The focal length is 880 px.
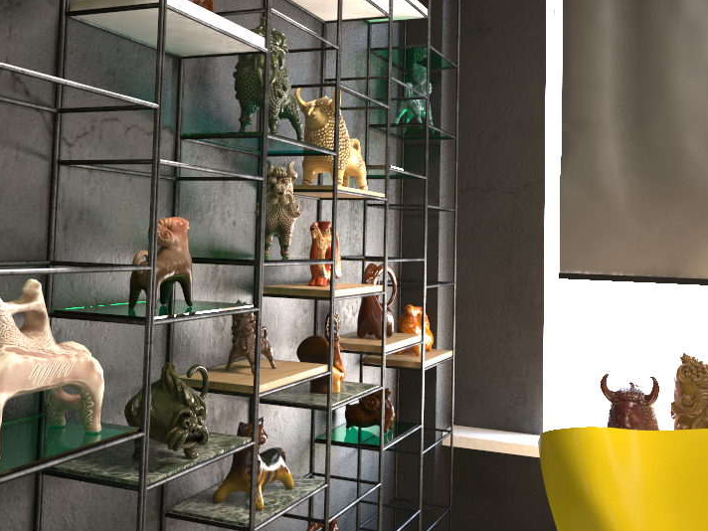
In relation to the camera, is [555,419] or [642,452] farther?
[555,419]

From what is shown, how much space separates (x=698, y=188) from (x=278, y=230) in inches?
92.0

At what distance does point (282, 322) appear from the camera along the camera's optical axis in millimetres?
3045

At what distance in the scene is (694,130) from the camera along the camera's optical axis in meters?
4.04

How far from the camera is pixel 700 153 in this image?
403cm

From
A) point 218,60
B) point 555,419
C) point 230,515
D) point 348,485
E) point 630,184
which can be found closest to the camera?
point 230,515

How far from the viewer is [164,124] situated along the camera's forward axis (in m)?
2.30

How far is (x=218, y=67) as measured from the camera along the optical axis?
2548 mm

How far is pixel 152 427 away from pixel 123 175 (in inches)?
24.4

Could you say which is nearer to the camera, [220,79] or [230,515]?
[230,515]

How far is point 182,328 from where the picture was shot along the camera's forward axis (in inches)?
95.9

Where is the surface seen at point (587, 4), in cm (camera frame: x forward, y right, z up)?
(422, 112, 126)

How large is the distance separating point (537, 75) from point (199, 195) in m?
2.37

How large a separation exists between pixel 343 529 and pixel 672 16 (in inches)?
106

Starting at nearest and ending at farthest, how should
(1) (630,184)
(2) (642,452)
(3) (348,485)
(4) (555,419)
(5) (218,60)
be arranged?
(5) (218,60)
(2) (642,452)
(3) (348,485)
(1) (630,184)
(4) (555,419)

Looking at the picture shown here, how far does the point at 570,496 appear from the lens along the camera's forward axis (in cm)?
290

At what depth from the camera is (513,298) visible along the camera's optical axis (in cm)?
437

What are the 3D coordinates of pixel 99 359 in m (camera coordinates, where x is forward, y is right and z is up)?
(2.10, -0.61, -0.22)

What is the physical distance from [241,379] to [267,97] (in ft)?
2.49

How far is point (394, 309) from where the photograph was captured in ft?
13.7

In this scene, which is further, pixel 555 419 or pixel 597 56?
pixel 555 419

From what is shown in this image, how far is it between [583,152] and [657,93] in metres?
0.42

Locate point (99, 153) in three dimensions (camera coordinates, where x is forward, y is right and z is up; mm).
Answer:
(2046, -605, 265)
